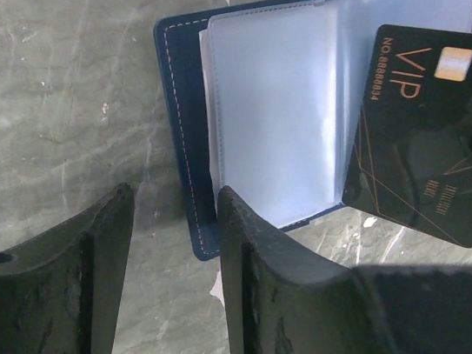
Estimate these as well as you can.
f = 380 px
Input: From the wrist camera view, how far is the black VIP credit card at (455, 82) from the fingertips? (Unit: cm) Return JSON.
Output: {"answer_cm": 10.9}
